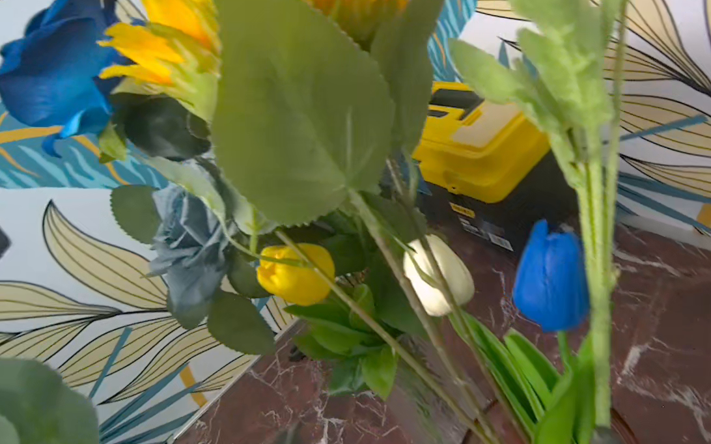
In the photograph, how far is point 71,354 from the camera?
0.723m

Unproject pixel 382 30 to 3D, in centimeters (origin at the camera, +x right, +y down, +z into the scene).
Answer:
(1.3, -7.5, 18.2)

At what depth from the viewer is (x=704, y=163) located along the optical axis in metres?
0.428

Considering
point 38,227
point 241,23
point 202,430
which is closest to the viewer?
point 241,23

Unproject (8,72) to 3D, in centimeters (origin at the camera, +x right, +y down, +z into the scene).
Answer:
(-13.1, -5.5, 19.8)

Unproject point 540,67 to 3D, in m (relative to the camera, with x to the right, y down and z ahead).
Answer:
(0.069, -0.054, 0.151)

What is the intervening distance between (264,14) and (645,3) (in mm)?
427

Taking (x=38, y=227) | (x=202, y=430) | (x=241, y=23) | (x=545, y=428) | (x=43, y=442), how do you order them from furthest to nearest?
(x=202, y=430), (x=38, y=227), (x=545, y=428), (x=43, y=442), (x=241, y=23)

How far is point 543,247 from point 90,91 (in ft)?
0.669

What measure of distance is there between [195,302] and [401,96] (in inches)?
6.84

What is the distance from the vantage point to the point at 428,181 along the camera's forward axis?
2.033 ft

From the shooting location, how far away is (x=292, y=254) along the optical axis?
10.16 inches

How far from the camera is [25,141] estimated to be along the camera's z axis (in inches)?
24.74

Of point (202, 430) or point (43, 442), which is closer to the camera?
point (43, 442)

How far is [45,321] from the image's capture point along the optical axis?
2.287ft

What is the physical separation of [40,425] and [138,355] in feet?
2.170

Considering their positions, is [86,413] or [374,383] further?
[374,383]

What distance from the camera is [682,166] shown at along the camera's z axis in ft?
1.491

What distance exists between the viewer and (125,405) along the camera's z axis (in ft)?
2.551

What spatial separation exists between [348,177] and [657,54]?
0.416 m

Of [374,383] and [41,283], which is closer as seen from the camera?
[374,383]

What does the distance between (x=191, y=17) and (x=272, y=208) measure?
2.53 inches

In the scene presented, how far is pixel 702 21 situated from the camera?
34.8 centimetres
